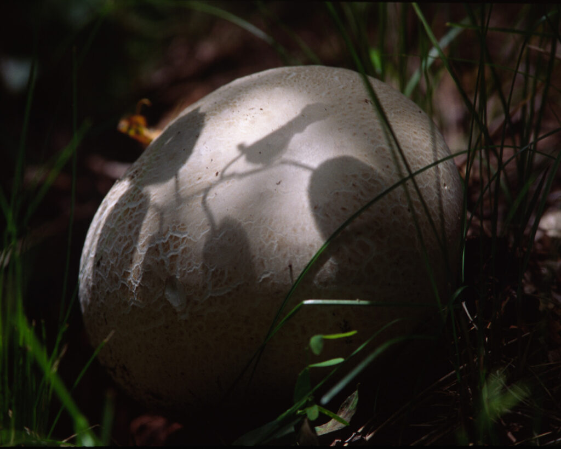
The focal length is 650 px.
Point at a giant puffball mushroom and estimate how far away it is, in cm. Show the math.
Pixel: (264, 232)
Edges: (93, 344), (435, 128)
Span in pixels = √((435 − 93)² + (344 − 128)²) = 404 px
Actual span ≈ 24.0 cm
Depth = focal length × actual span / span in pixels = 650 × 24.0 / 404 = 38.6 cm
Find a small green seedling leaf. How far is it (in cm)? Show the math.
Pixel: (341, 415)
Edges: (322, 434), (358, 391)
Span in pixels = √((358 − 322)² + (434 − 391)²) = 56 px
Actual span ≈ 3.2 cm
Depth = focal length × actual span / span in pixels = 650 × 3.2 / 56 = 37.1 cm
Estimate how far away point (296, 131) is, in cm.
39.4
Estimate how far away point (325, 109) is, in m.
0.406
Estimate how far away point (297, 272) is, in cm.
36.2
